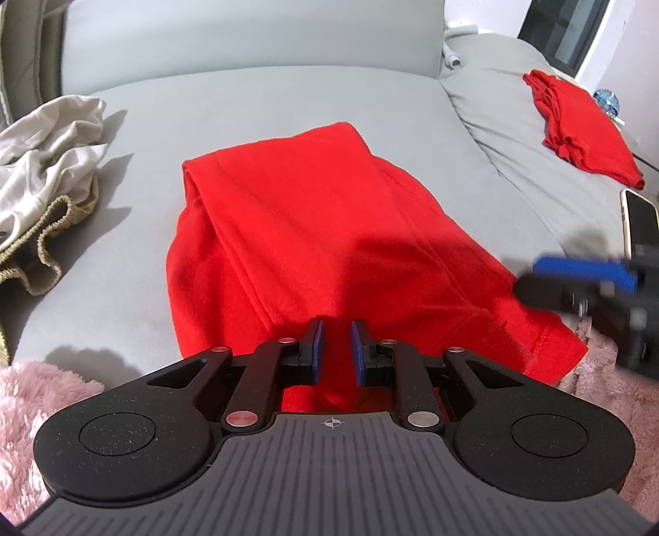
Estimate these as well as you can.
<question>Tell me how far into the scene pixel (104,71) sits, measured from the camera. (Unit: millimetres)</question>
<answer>416 millimeters</answer>
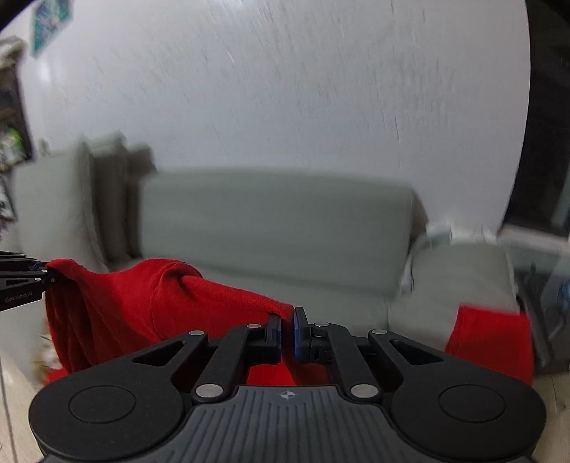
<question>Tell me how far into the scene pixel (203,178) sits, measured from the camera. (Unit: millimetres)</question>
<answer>783 millimeters</answer>
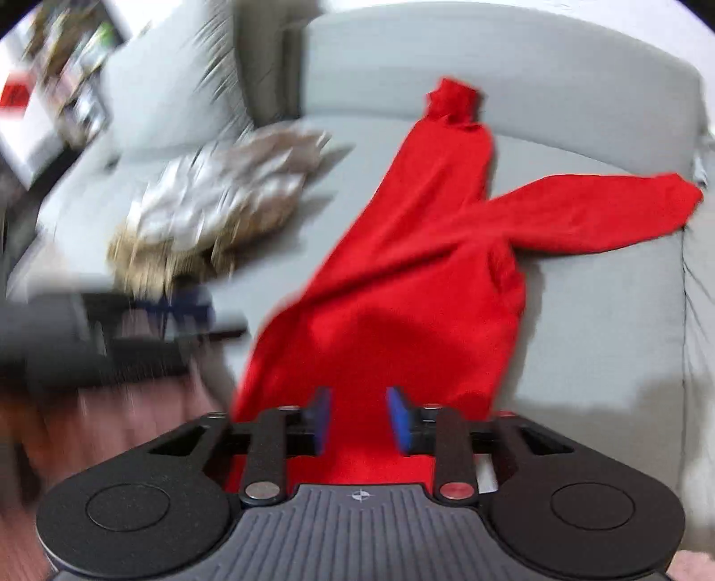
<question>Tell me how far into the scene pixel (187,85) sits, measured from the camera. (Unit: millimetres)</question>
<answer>568 millimeters</answer>
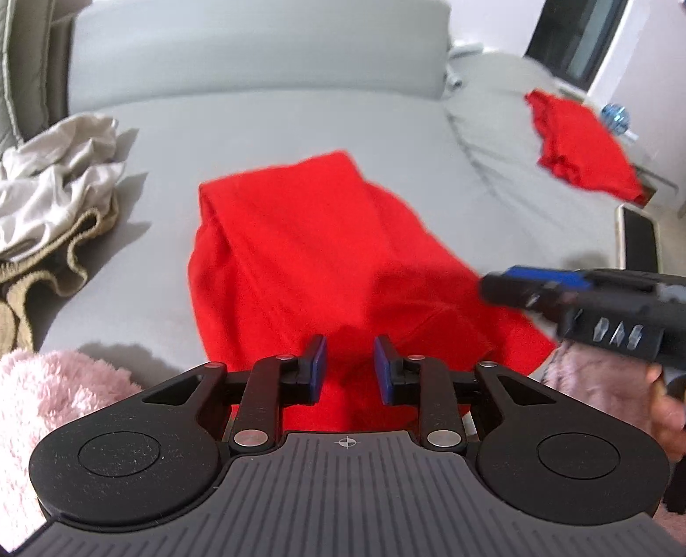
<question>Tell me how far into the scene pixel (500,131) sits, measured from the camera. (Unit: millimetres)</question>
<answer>489 millimeters</answer>
